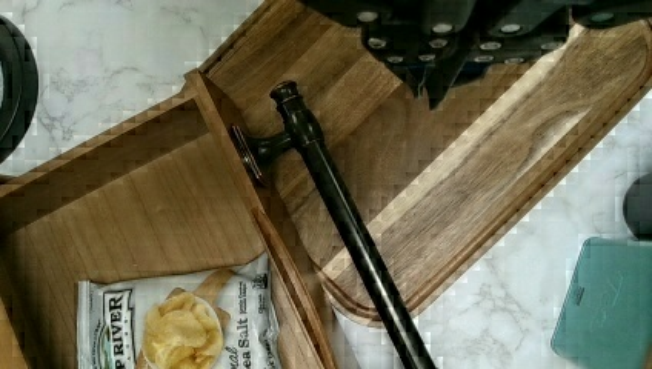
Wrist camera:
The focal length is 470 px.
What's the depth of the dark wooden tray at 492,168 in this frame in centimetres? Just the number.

43.3

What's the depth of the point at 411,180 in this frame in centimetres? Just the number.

43.9

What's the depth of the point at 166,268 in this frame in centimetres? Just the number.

43.2

